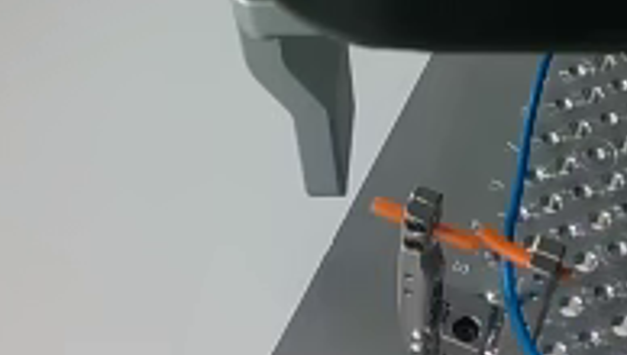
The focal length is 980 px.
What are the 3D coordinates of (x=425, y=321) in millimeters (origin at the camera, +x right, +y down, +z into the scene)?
(25, 32, 220)

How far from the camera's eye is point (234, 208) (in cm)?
39.2

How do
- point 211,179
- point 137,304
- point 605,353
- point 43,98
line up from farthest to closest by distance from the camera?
point 43,98 → point 211,179 → point 137,304 → point 605,353

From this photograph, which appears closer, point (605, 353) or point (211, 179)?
point (605, 353)

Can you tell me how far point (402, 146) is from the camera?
0.399 m

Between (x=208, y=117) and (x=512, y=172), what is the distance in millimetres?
128

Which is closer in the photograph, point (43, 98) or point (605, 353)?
point (605, 353)

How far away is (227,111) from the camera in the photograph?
42.0 cm

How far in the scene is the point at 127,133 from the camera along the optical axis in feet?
1.365

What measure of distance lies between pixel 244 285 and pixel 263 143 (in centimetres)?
6.6

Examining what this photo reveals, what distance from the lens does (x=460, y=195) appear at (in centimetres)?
38.5

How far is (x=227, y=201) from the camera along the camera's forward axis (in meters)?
0.393

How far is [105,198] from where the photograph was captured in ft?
1.308

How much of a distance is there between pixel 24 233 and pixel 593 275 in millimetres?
215

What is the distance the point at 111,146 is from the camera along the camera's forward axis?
16.23 inches

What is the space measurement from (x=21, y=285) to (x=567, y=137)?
0.217 metres

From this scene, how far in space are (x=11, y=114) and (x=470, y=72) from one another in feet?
0.627

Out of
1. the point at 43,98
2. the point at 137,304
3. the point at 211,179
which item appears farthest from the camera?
the point at 43,98

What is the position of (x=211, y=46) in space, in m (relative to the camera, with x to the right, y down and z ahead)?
(-0.045, -0.058, 0.443)

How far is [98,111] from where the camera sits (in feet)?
1.390

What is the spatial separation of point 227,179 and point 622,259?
0.517 feet

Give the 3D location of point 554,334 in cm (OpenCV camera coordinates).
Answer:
(8.6, 5.7, 34.9)
